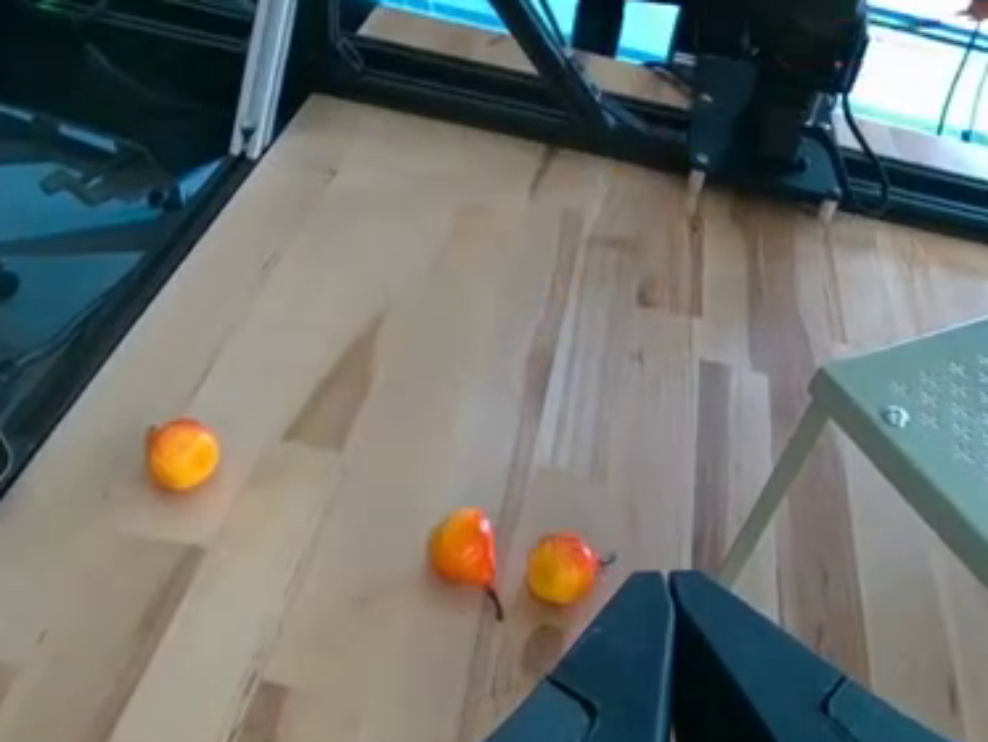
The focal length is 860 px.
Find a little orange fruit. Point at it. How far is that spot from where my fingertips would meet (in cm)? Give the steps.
Where the fingertips would meet: at (681, 599), depth ≈ 10.9 cm
Little orange fruit: at (184, 449), depth ≈ 38.9 cm
Forward = object depth − fingertip depth = 38.9 − 10.9 = 28.0 cm
Right of the fingertips ≈ -19.9 cm
Down from the fingertips ≈ -2.0 cm
Distance = √(forward² + right² + down²) = √(28.0² + (-19.9)² + (-2.0)²) = 34.4 cm
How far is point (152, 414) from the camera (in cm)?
42.7
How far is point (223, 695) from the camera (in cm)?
34.0
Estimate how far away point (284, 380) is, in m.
0.459
